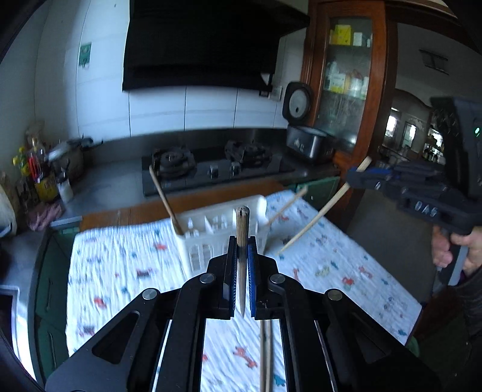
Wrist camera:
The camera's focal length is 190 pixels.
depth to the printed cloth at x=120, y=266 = 14 inches
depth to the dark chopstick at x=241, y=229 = 5 inches
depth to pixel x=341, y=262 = 17 inches
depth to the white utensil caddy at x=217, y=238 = 12 inches
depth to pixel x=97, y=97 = 26 inches
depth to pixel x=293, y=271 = 16 inches
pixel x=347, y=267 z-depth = 16 inches
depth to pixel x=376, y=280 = 15 inches
